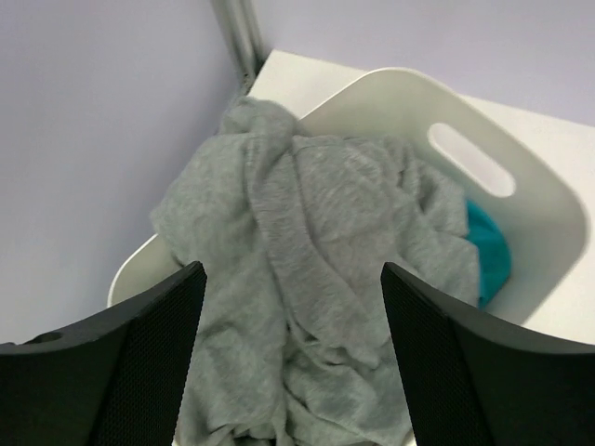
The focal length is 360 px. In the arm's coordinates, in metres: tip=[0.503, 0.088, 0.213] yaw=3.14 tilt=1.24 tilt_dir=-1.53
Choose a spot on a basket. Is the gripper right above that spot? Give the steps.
Basket: at (535, 200)
Where the gripper would land: (307, 300)
Offset right in the image ~ 0.164 m
Offset up in the image ~ 0.079 m
Image right, in the arm's axes = (cos(yaw), sin(yaw)) = (cos(3.14), sin(3.14)) = (-1.000, 0.002)
Image up, in the arm's axes = (-sin(yaw), cos(yaw)) = (-0.002, -1.000)
Move = offset right * image right + offset up * image up = 0.164 * (-1.000, 0.002) + 0.079 * (-0.002, -1.000) = (-0.164, -0.079) m
Target = tip + move = (0.503, 0.088) + (-0.164, -0.079) = (0.339, 0.009) m
Length of the move = sqrt((-0.164)**2 + (-0.079)**2) = 0.182 m
Lined up (within 0.02 m)? 0.182 >= 0.02, so no
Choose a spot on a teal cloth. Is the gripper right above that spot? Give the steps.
Teal cloth: at (488, 246)
Where the gripper would land: (307, 300)
Offset right in the image ~ 0.148 m
Offset up in the image ~ 0.062 m
Image right, in the arm's axes = (cos(yaw), sin(yaw)) = (cos(3.14), sin(3.14)) = (-1.000, 0.002)
Image up, in the arm's axes = (-sin(yaw), cos(yaw)) = (-0.002, -1.000)
Move = offset right * image right + offset up * image up = 0.148 * (-1.000, 0.002) + 0.062 * (-0.002, -1.000) = (-0.148, -0.062) m
Target = tip + move = (0.503, 0.088) + (-0.148, -0.062) = (0.355, 0.026) m
Length of the move = sqrt((-0.148)**2 + (-0.062)**2) = 0.160 m
Lined up (within 0.02 m)? 0.160 >= 0.02, so no
